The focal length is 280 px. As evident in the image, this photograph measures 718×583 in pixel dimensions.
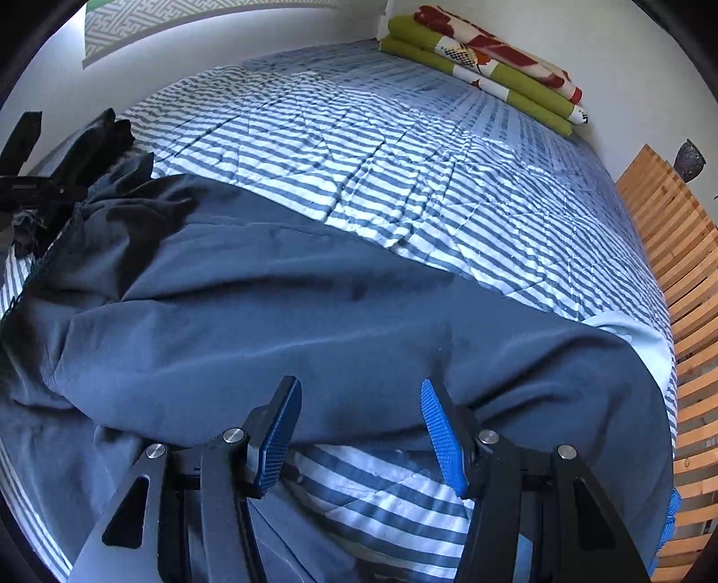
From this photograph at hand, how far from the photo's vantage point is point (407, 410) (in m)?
0.152

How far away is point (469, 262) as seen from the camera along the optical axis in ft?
0.844

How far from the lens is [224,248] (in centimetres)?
19.2

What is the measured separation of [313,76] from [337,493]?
0.755 metres

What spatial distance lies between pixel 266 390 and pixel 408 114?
0.511 metres

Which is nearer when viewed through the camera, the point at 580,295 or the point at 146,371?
the point at 146,371

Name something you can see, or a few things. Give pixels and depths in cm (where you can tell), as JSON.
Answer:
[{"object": "dark vase", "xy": [689, 159]}, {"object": "blue-and-white striped bed cover", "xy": [404, 170], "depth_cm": 31.4}]

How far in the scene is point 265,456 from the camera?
0.068m

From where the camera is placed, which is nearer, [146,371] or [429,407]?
[429,407]

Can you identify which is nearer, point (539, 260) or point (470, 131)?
point (539, 260)

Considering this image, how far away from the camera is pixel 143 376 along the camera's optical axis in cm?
13.7

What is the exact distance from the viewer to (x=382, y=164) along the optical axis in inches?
12.36

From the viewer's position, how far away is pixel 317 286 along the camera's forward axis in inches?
7.40

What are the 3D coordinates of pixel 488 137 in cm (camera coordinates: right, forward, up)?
(26.3, 43.8, 35.2)

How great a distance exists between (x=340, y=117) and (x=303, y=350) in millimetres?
393

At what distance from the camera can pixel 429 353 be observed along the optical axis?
0.547 ft

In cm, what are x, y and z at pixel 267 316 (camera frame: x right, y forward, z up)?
(-6.3, 17.9, -0.5)

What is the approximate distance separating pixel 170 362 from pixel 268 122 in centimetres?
37.8
